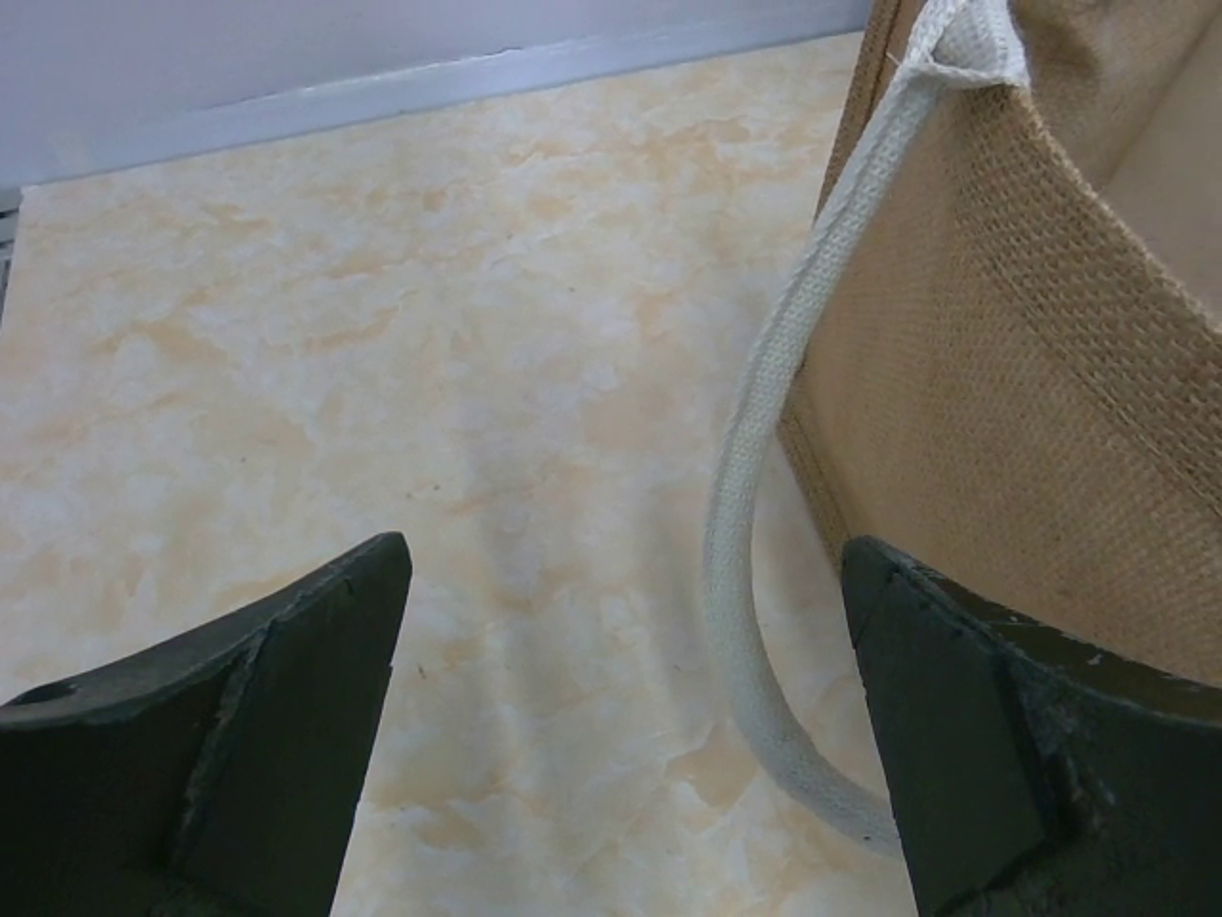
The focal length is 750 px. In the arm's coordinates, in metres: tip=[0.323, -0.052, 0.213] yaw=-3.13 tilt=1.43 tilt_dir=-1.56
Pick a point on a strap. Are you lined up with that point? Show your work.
Strap: pixel (965, 46)
Spot straight below the gripper: (646, 750)
Gap right in the image ≈ 0.066 m
Gap up in the image ≈ 0.075 m
Image right, in the arm's axes = (cos(yaw), sin(yaw)) = (cos(-3.13), sin(-3.13)) = (-1.000, -0.012)
Image up, in the arm's axes = (-sin(yaw), cos(yaw)) = (0.012, -1.000)
Move = gap right · image right + gap up · image up = 0.066 · (-1.000, -0.012) + 0.075 · (0.012, -1.000) = (-0.065, -0.076) m
New position = tip + move = (0.323, -0.052) + (-0.065, -0.076) = (0.258, -0.128) m
Distance to move = √((-0.065)² + (-0.076)²) = 0.100 m
Lined up (within 0.02 m)? 0.100 ≥ 0.02, so no
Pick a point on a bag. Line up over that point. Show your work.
Bag: pixel (1003, 409)
Spot straight below the gripper: (646, 750)
Gap right in the image ≈ 0.081 m
Gap up in the image ≈ 0.031 m
Image right, in the arm's axes = (cos(yaw), sin(yaw)) = (cos(-3.13), sin(-3.13)) = (-1.000, -0.012)
Image up, in the arm's axes = (-sin(yaw), cos(yaw)) = (0.012, -1.000)
Move = gap right · image right + gap up · image up = 0.081 · (-1.000, -0.012) + 0.031 · (0.012, -1.000) = (-0.081, -0.032) m
New position = tip + move = (0.323, -0.052) + (-0.081, -0.032) = (0.242, -0.084) m
Distance to move = √((-0.081)² + (-0.032)²) = 0.087 m
Already lined up (within 0.02 m)? 0.087 ≥ 0.02, so no
